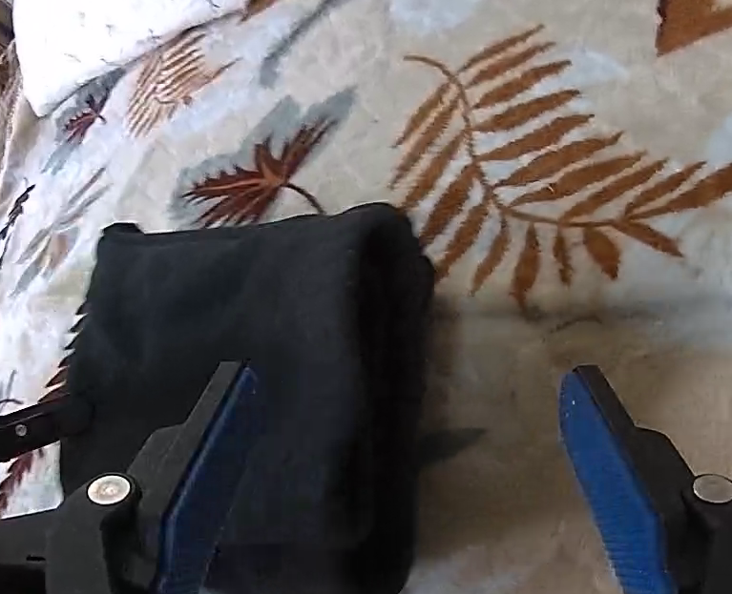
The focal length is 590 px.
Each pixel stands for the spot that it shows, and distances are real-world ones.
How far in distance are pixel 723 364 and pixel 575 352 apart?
0.163ft

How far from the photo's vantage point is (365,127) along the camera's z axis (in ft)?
0.99

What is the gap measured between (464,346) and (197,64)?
0.41m

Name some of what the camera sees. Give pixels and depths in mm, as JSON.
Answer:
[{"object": "blanket", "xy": [721, 98], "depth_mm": 185}, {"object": "pants", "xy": [274, 366], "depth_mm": 175}]

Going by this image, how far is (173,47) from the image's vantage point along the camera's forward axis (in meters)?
0.53

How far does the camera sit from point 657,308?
0.17m

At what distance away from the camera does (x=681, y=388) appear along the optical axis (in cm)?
15.7

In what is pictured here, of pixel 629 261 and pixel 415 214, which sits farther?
pixel 415 214

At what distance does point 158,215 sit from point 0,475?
0.23 m

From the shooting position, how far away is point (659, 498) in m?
0.07

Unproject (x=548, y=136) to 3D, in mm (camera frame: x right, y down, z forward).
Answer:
(76, -66, 229)

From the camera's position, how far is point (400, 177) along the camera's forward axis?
270mm

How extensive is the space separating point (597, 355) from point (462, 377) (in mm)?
49

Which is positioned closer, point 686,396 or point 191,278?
point 686,396

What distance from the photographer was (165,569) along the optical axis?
0.230ft

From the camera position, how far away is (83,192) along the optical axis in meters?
0.50

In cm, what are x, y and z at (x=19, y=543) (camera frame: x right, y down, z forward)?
(-5.2, 3.8, 7.2)

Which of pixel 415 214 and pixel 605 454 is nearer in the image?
pixel 605 454
